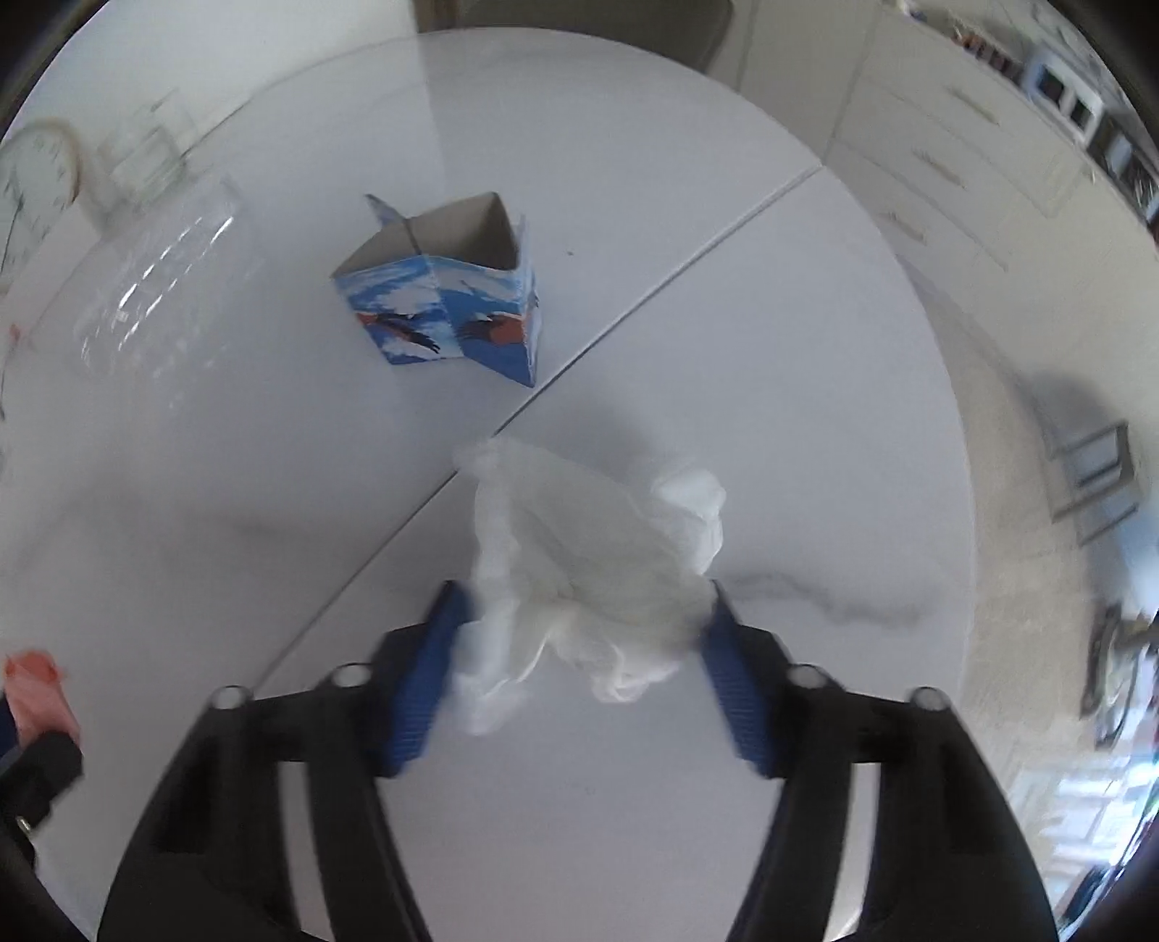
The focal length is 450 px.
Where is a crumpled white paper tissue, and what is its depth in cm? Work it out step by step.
Position in the image: (587, 559)
Opposite edges: (470, 585), (714, 590)
Size in the image = sqrt((714 - 470)^2 + (590 - 585)^2) = 244 px
Physical size ≈ 5.8 cm
Distance = focal length * physical size / size in the image = 450 * 5.8 / 244 = 10.7 cm
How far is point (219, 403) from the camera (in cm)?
15.0
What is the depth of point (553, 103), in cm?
23.9
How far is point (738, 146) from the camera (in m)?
0.220
